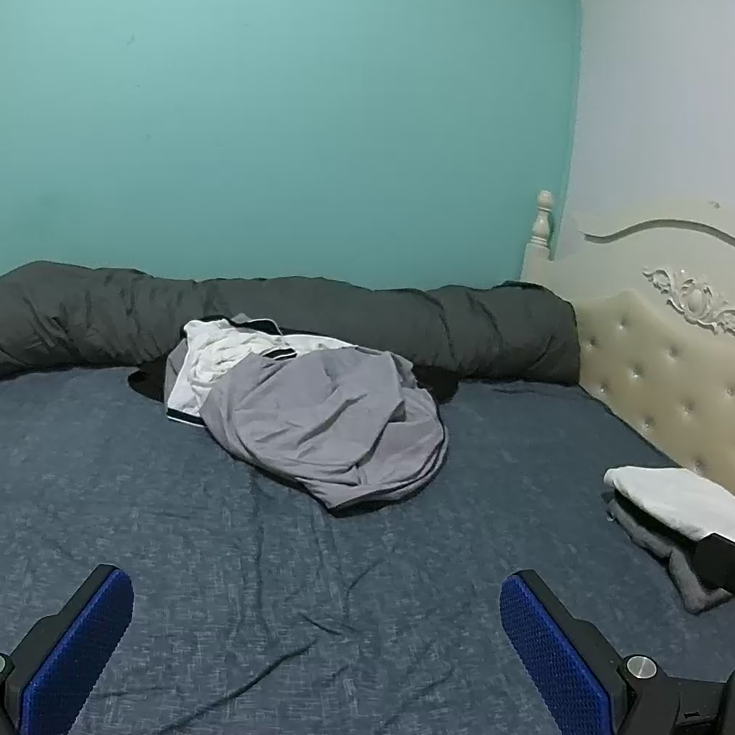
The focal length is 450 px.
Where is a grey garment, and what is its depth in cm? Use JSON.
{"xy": [344, 423], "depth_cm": 80.9}
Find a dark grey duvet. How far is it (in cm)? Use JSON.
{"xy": [315, 700], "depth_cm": 42.1}
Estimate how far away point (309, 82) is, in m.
1.016
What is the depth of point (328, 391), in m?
0.869
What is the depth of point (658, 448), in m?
0.875
